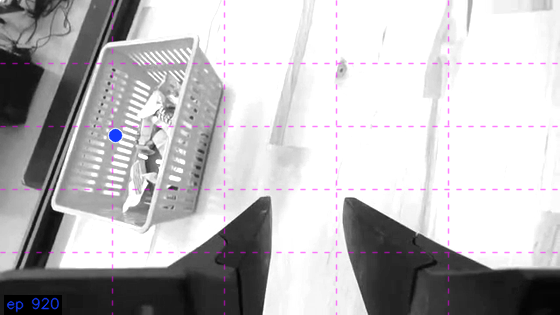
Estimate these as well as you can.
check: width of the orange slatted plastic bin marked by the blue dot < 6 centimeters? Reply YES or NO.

NO.

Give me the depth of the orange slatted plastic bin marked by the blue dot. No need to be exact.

27 centimeters.

